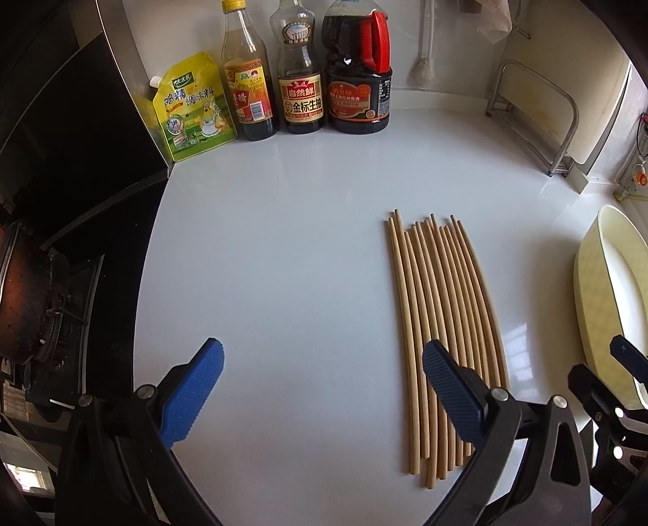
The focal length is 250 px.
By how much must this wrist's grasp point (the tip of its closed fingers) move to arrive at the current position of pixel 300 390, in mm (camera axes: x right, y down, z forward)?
(-18, 58, 47)

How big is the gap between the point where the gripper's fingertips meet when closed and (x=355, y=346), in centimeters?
7.1

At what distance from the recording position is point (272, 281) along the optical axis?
0.226 m

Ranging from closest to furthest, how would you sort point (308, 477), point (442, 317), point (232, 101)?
point (308, 477)
point (442, 317)
point (232, 101)

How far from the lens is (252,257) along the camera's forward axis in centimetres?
24.0

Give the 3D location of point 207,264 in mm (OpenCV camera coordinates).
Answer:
(-122, -7, 241)

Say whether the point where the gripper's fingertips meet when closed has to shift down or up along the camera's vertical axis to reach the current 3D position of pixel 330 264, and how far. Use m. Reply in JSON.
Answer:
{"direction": "up", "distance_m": 0.041}

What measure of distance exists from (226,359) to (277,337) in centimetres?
5.0

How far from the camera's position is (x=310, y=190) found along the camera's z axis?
0.920 feet

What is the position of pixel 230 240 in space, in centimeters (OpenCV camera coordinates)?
(-10.0, -3.4, 25.4)

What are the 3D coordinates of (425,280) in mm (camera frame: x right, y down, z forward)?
(92, 8, 211)

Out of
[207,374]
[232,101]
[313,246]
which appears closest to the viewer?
[207,374]

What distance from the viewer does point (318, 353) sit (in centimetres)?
19.1

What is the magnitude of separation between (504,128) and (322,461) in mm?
640

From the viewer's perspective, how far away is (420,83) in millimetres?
343

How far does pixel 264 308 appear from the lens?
21.3cm

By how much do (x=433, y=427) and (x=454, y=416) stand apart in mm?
108

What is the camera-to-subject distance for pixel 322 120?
1.128ft

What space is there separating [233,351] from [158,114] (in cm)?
39.4

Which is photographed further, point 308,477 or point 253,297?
point 253,297

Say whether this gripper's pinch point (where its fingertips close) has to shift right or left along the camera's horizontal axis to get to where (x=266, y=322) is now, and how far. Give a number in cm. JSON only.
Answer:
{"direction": "left", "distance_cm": 4.9}

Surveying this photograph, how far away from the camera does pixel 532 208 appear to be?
25.3 centimetres

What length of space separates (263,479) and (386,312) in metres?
0.177

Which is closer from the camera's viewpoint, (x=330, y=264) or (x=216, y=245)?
(x=330, y=264)

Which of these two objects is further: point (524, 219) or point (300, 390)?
point (524, 219)

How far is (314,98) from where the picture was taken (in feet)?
0.973

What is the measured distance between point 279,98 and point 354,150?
0.492 ft
